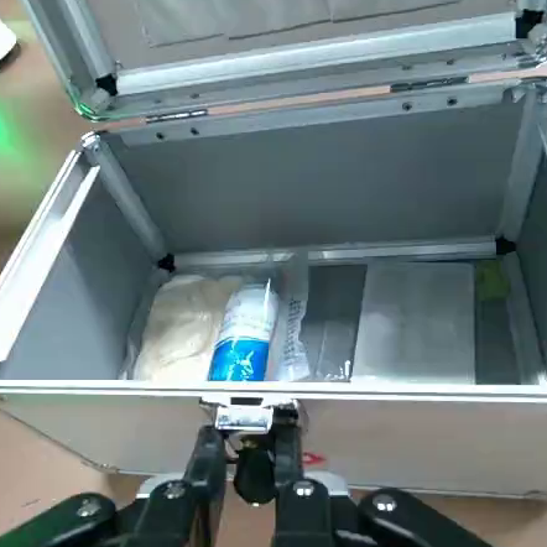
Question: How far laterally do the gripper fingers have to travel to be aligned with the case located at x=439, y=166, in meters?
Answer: right 0.095

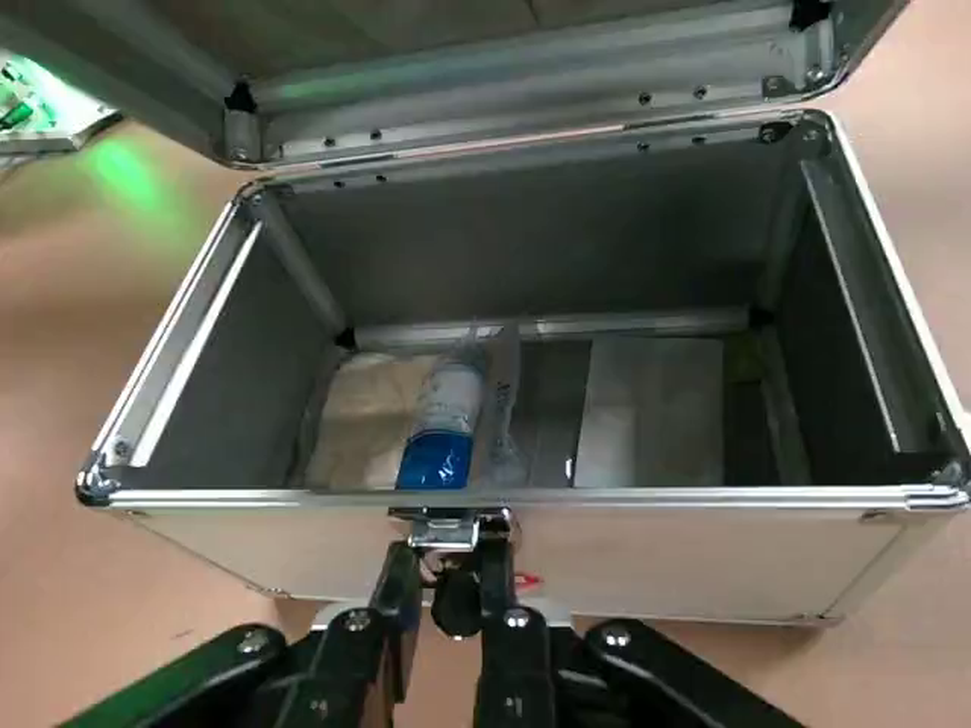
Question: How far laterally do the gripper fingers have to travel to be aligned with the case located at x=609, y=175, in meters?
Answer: right 0.059

